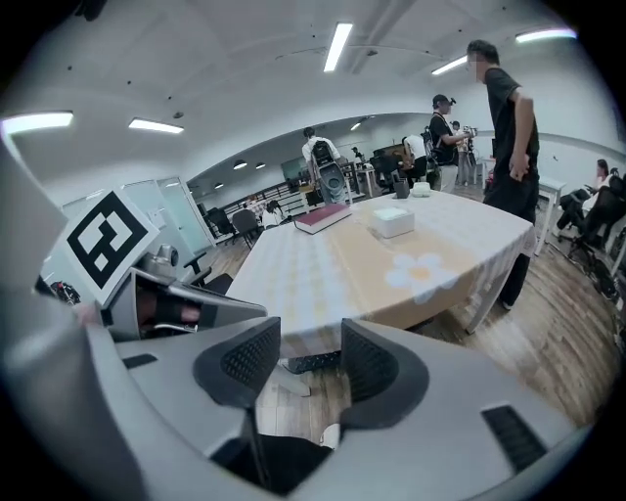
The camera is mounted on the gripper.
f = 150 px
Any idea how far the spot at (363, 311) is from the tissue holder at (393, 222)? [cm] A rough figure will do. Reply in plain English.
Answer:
A string stretched from the spot at (363, 311) to the tissue holder at (393, 222) would measure 32 cm.
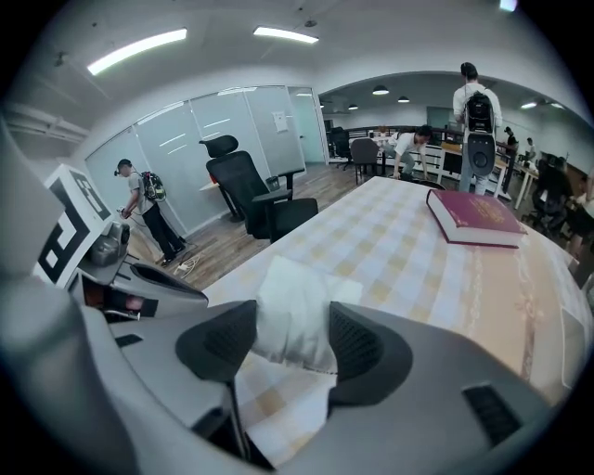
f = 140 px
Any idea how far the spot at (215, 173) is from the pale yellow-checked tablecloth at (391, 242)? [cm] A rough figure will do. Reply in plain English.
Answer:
A string stretched from the spot at (215, 173) to the pale yellow-checked tablecloth at (391, 242) would measure 96 cm.
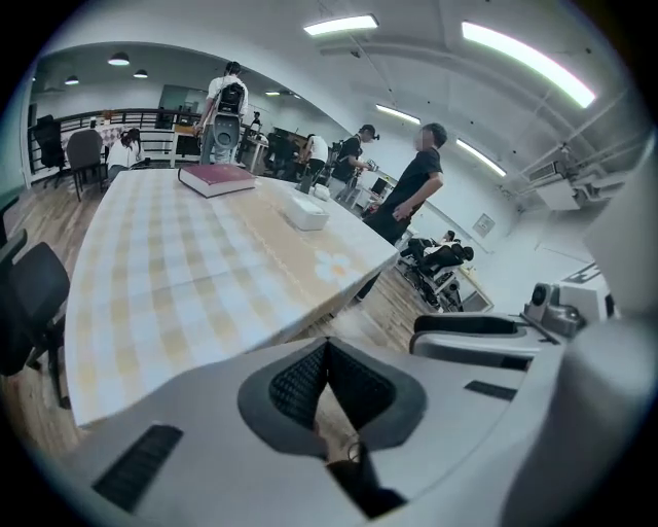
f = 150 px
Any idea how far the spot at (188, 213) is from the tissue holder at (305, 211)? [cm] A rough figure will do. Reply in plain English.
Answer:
A string stretched from the spot at (188, 213) to the tissue holder at (305, 211) would measure 34 cm.
